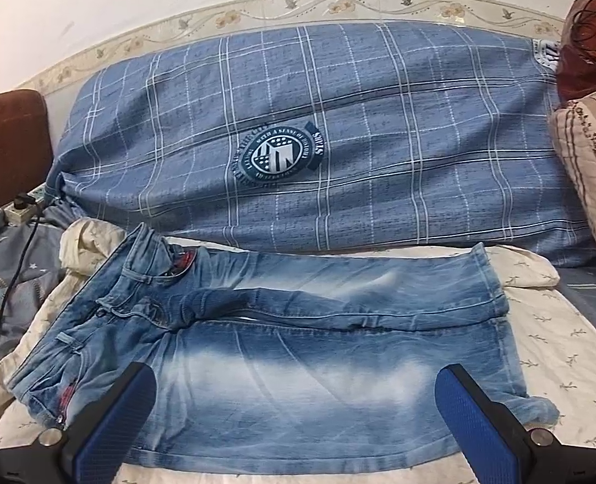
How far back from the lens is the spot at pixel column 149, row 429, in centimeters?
25.4 cm

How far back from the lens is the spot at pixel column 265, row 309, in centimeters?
40.0 cm

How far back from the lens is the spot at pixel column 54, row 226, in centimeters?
57.1 cm

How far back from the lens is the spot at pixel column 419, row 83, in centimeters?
52.9 cm

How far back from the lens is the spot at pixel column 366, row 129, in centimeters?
55.2 cm

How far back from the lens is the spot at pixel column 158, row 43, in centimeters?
79.4 cm

